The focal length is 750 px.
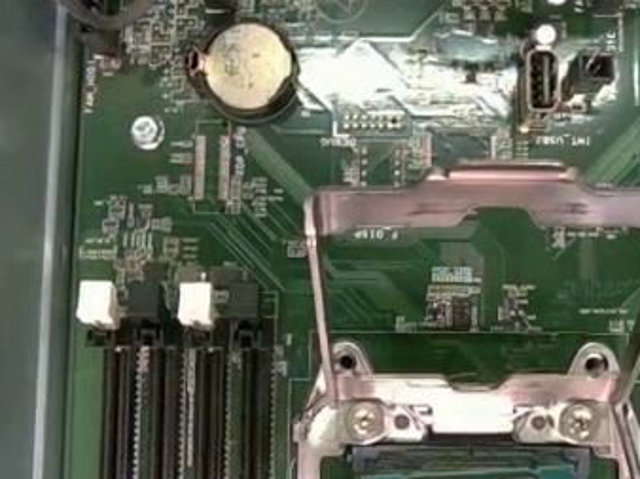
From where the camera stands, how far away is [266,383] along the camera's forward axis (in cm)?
16.7

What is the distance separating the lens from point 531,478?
151mm

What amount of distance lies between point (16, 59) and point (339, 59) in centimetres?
6.8

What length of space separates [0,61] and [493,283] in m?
0.111

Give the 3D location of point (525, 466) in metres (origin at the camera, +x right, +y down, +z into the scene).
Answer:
(0.043, 0.048, 0.152)

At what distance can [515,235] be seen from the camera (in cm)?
16.7

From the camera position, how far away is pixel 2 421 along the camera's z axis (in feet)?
0.500

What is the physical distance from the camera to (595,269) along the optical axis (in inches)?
6.45

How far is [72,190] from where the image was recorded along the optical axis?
0.589 feet

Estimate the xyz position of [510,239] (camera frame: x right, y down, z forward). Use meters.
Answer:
(0.043, 0.000, 0.167)

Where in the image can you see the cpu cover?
(502, 203)

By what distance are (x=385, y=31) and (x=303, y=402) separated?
0.286 feet

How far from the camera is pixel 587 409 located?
0.155 meters

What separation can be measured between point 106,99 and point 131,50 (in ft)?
0.043

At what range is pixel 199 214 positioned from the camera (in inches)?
6.91

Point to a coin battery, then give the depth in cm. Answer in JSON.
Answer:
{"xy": [243, 65], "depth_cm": 17.4}
